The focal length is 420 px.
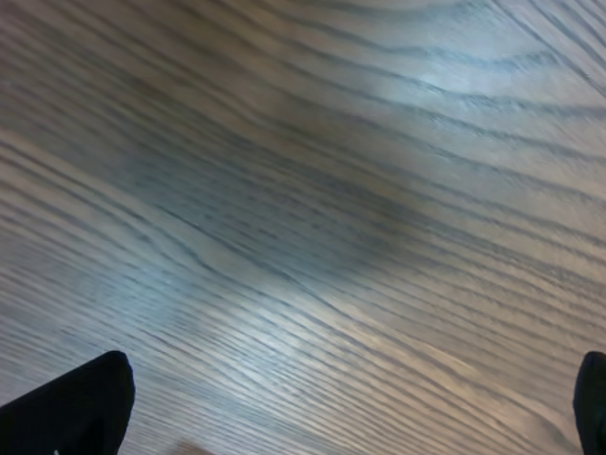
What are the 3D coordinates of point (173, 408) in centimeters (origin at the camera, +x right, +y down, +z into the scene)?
(-6.0, 8.5, 20.5)

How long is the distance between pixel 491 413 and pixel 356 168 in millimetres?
143

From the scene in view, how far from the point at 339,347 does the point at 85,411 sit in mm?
119

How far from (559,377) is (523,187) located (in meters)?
0.101

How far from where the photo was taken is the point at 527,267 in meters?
0.167

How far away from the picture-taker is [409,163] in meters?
0.152

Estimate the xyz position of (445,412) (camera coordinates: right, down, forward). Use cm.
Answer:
(6.9, 9.1, 20.0)

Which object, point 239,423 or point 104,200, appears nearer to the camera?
point 104,200

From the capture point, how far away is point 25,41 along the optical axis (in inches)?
5.67

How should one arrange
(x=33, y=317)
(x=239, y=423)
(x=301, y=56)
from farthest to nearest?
(x=239, y=423) → (x=33, y=317) → (x=301, y=56)

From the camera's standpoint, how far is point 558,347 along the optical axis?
7.16 inches

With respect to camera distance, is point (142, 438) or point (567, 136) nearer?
point (567, 136)

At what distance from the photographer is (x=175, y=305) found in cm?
18.2

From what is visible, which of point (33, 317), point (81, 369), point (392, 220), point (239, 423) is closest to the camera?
point (81, 369)

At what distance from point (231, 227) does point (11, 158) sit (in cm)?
8.0

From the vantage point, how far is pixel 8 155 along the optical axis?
0.160 m

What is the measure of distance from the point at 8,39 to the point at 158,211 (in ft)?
0.230

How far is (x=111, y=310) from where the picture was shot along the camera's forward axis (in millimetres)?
185

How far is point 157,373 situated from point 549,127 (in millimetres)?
192

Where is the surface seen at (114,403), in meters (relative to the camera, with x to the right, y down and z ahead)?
(-0.040, 0.037, 0.094)

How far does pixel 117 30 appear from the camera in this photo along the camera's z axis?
0.462ft

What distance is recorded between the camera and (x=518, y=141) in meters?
0.146

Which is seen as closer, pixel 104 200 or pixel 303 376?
pixel 104 200
